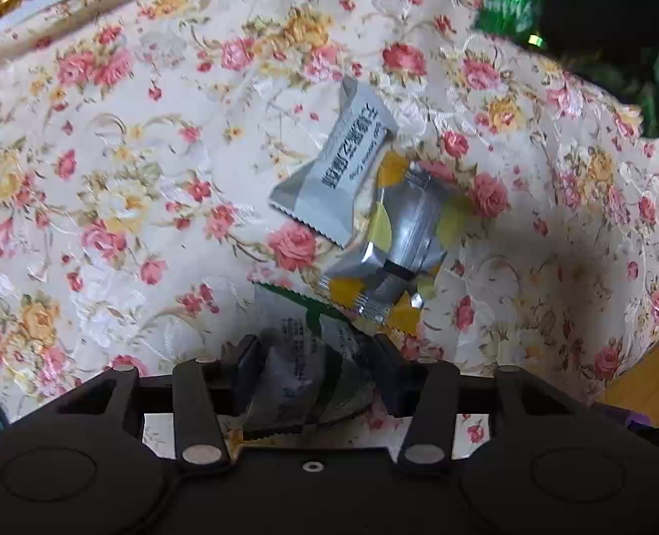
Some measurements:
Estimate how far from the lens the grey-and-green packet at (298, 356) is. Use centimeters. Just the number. 13
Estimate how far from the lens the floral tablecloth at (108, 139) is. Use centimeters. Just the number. 17
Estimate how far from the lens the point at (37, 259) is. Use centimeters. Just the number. 16
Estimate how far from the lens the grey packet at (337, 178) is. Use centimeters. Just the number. 16
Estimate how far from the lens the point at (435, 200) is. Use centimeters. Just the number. 17
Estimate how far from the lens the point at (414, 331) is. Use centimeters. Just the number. 18
